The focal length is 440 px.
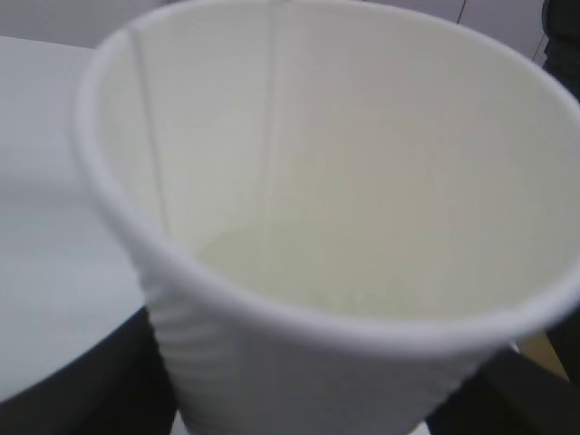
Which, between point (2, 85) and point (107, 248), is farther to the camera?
point (2, 85)

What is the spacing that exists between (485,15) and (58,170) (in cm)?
102.9

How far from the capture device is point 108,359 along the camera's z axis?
7.4cm

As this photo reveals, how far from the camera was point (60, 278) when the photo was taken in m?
0.24

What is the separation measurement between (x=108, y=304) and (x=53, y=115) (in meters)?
0.22

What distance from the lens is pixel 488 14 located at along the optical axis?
1030mm

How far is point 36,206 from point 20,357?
0.378 ft

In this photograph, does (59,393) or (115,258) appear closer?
(59,393)

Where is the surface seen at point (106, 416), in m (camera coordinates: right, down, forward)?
(-0.027, 0.032, 0.067)

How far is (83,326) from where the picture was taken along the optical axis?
0.22 metres

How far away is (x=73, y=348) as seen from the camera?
207 mm

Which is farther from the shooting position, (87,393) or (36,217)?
(36,217)

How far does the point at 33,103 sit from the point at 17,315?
0.24 meters

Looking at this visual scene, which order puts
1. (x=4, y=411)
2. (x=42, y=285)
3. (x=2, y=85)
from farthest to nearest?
1. (x=2, y=85)
2. (x=42, y=285)
3. (x=4, y=411)

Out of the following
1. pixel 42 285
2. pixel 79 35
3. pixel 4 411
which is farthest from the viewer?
pixel 79 35

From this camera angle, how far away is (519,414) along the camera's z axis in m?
0.06

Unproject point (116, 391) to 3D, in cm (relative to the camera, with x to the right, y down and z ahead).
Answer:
(-2.7, 2.9, 7.0)

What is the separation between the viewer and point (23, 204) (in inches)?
11.10

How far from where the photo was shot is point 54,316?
217mm

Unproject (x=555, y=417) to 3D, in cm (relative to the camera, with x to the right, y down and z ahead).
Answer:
(3.7, 3.0, 6.3)

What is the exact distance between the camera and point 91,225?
27.8 cm

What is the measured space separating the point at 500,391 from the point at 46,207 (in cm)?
28.5
